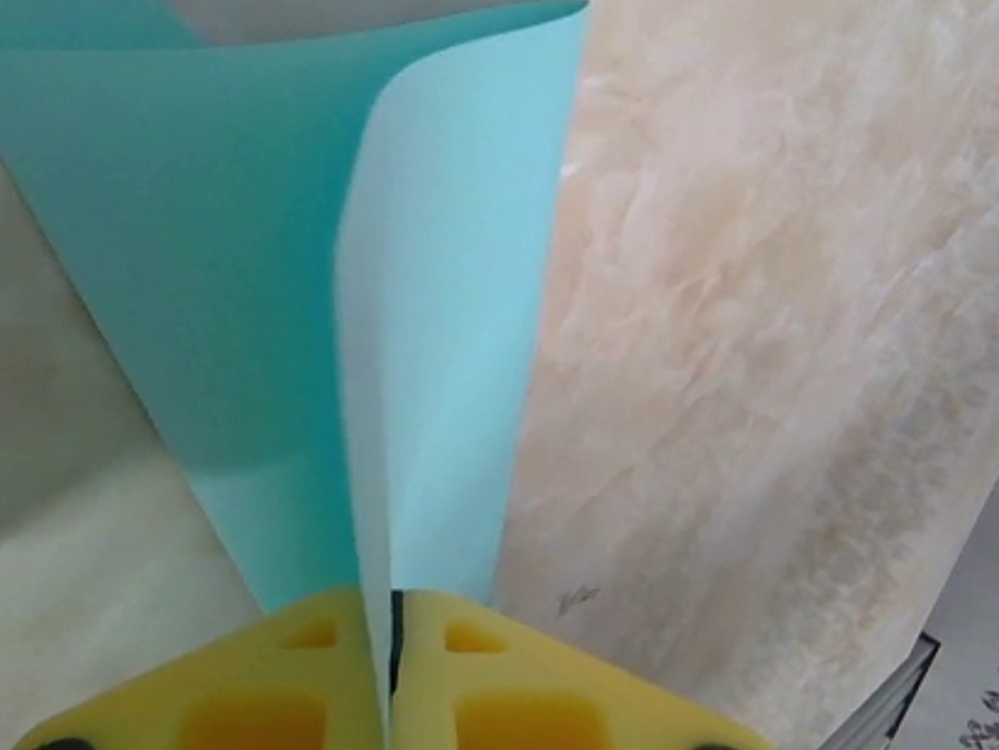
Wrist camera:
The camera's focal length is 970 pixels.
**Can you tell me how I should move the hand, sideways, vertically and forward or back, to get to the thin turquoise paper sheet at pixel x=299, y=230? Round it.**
1 cm to the left, 3 cm up and 3 cm forward, gripper frame.

